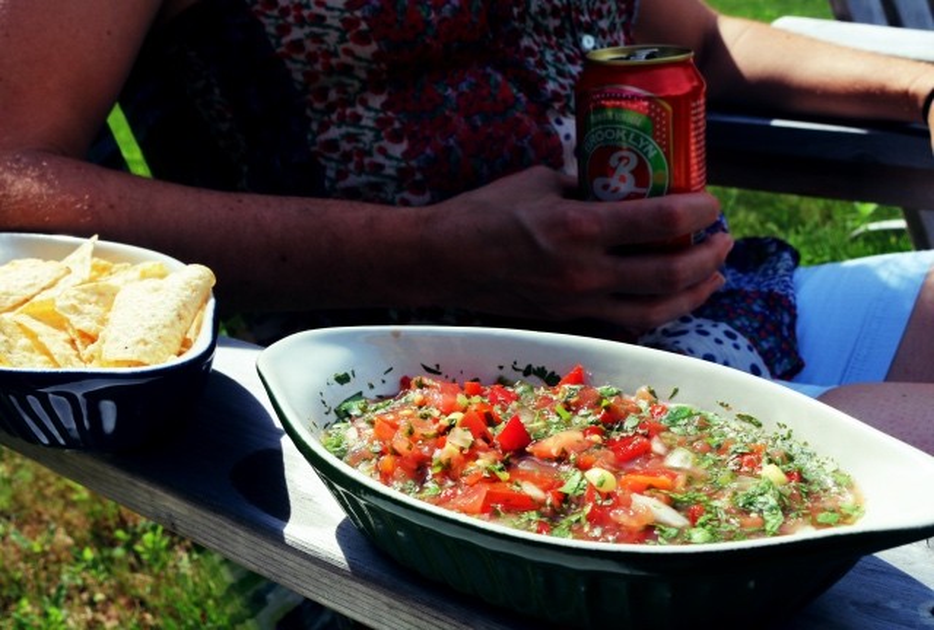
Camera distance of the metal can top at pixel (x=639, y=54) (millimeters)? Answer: 972
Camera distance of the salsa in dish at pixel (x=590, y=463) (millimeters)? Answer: 736
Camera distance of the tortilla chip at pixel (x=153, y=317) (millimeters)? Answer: 818
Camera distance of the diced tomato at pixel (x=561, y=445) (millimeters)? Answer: 752
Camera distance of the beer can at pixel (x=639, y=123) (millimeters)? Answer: 930
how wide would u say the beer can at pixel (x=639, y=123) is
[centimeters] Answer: 6
